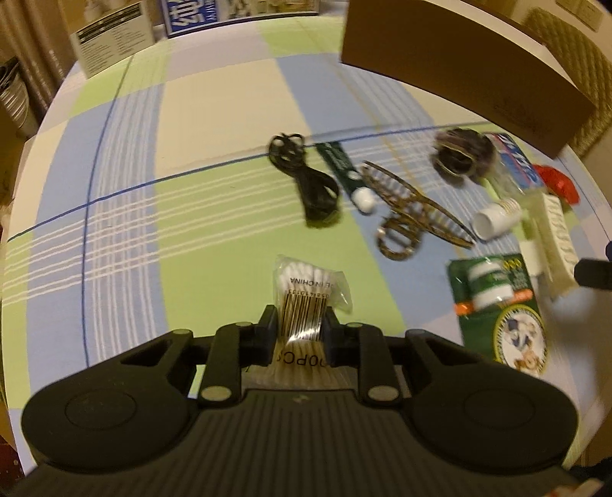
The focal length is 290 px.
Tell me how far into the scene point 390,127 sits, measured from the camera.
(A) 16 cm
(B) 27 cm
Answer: B
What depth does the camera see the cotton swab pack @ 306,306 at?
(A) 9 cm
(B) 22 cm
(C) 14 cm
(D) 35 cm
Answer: C
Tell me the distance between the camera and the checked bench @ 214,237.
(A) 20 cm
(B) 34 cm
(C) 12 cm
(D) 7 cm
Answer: A
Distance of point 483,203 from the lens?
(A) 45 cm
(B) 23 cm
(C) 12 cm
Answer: B
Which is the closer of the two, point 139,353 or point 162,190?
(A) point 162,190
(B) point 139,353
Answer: B
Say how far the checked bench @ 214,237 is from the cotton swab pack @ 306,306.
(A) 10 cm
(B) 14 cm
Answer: A
